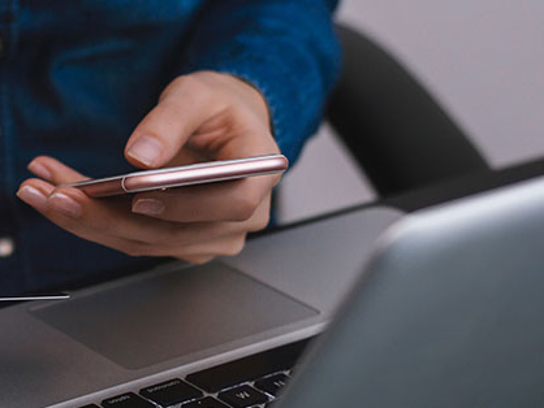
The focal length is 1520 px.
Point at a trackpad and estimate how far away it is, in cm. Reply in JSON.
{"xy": [173, 315], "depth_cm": 65.9}
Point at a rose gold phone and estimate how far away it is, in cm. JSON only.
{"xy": [184, 176], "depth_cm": 54.7}
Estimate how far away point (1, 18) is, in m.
0.80
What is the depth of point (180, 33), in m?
0.87
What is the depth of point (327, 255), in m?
0.72
